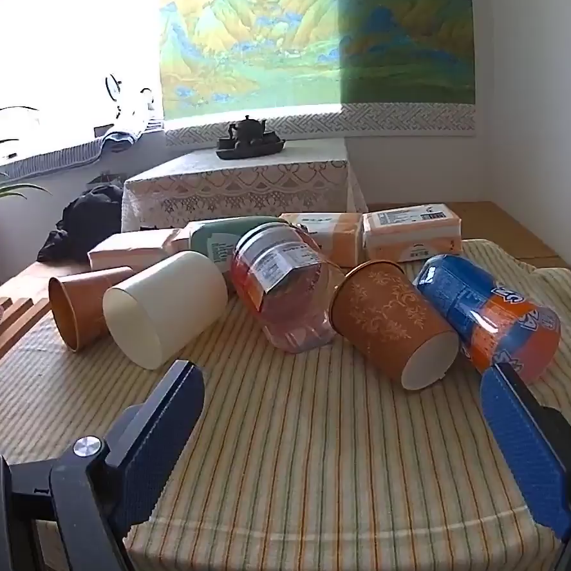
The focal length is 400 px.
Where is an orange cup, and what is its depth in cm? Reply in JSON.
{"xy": [379, 311], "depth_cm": 27.4}
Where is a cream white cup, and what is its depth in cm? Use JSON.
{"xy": [168, 303], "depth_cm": 28.9}
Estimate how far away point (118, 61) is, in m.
1.76
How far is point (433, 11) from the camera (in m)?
1.52
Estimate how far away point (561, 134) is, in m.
1.15
